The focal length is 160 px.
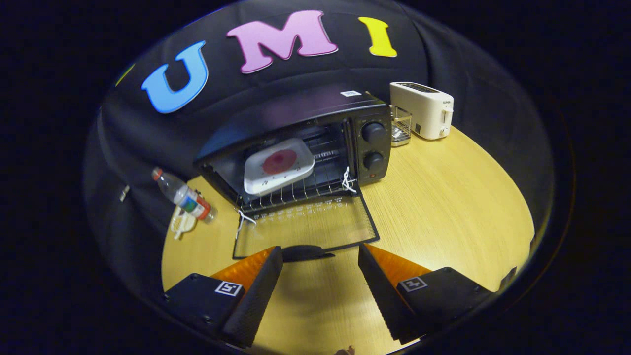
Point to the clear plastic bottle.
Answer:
[183, 195]

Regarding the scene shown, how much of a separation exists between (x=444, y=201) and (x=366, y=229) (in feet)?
0.561

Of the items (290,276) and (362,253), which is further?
(290,276)

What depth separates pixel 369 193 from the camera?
0.299 meters

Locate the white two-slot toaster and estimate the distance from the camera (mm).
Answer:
(423, 109), 319 mm

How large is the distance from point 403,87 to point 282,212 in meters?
0.483

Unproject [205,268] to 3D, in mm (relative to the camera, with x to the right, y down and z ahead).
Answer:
(-267, 226, 254)

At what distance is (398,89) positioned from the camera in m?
0.348

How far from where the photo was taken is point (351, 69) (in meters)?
0.426

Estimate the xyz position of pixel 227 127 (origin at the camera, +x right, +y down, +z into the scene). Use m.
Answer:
(-0.179, -0.125, 0.257)

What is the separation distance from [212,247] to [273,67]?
0.612m

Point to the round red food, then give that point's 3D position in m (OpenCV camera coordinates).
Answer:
(279, 165), at (-0.083, -0.043, 0.320)

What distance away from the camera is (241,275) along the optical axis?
0.088 m

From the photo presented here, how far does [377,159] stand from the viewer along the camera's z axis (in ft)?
0.785

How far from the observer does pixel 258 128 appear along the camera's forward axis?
0.651 ft

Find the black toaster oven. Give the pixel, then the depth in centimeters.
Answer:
[296, 114], 20.4 centimeters

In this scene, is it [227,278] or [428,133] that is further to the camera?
[428,133]

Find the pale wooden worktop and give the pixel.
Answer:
[443, 197]

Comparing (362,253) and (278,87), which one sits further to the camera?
(278,87)

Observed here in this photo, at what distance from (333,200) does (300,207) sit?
6.6cm

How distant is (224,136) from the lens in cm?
22.2

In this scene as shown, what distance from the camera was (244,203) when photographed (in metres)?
0.290
